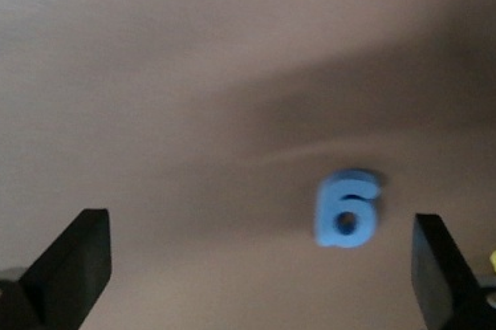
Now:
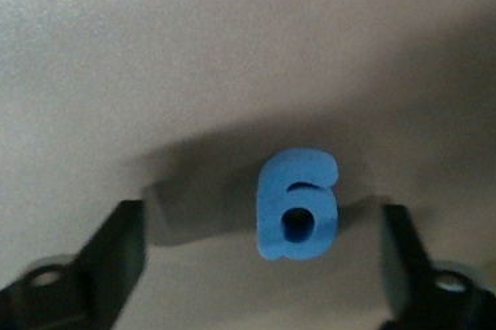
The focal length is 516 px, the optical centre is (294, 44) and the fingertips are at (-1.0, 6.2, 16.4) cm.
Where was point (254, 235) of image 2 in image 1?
[311, 227]
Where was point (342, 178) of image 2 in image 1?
[380, 191]
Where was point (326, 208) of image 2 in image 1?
[368, 213]
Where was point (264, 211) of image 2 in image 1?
[323, 213]
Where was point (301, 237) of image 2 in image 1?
[348, 232]
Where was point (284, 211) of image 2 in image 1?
[337, 213]
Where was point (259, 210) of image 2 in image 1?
[318, 211]
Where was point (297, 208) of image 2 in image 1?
[347, 212]
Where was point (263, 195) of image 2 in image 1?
[323, 202]
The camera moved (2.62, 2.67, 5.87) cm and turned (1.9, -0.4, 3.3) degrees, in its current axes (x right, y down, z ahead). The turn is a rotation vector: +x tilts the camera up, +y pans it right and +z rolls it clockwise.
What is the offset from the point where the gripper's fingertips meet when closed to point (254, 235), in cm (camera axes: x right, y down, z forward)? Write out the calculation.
Same point in image 1: (311, 227)
Lens distortion: small
Without the rotation = (311, 227) rotated by (-1.9, 0.4, -3.3) degrees = (326, 245)
Disparity in x = 326 - 254 = 72 px
Pixels from centre = 326 - 294 = 32 px
Depth = (focal length * move right - pixels from centre * move ahead) / disparity = (516 * 2.62 - 32 * 5.87) / 72 = (1351.92 - 187.84) / 72 = 1164.08 / 72 = 16.2 cm
Right of the camera = (x - centre x) * depth / focal length = (254 - 294) * 16.2 / 516 = -1.3 cm
Down from the camera = (y - centre y) * depth / focal length = (235 - 44) * 16.2 / 516 = 6.0 cm
From the fingertips = (right, down, depth) - fingertips = (-1.3, 6.0, 16.2) - (-1.0, 6.2, 16.4) = (-0.3, -0.2, -0.2) cm
Would the fingertips close on that exact spot? yes
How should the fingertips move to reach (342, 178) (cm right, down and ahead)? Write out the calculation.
Same point in image 1: (380, 191)
Lens distortion: small
Without the rotation = (380, 191) rotated by (-1.9, 0.4, -3.3) degrees = (393, 204)
Disparity in x = 393 - 342 = 51 px
Pixels from centre = 393 - 294 = 99 px
Depth = (focal length * move right - pixels from centre * move ahead) / disparity = (516 * 2.62 - 99 * 5.87) / 51 = (1351.92 - 581.13) / 51 = 770.79 / 51 = 15.1 cm
Right of the camera = (x - centre x) * depth / focal length = (342 - 294) * 15.1 / 516 = 1.4 cm
Down from the camera = (y - centre y) * depth / focal length = (178 - 44) * 15.1 / 516 = 3.9 cm
From the fingertips = (right, down, depth) - fingertips = (1.4, 3.9, 15.1) - (-1.0, 6.2, 16.4) = (2.4, -2.3, -1.3) cm
Would the fingertips close on that exact spot? no
